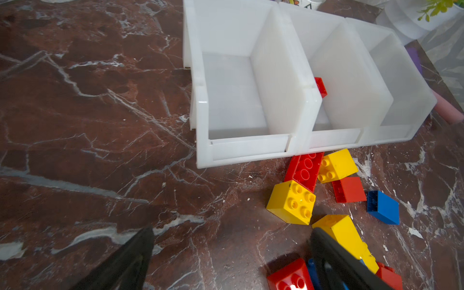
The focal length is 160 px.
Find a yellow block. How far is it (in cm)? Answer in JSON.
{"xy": [337, 225], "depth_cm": 18.2}
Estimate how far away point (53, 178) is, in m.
0.150
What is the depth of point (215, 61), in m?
0.248
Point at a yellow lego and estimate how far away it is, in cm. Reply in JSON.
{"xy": [290, 203], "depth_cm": 16.4}
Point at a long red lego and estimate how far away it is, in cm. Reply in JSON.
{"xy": [305, 164], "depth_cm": 20.9}
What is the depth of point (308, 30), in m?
0.248
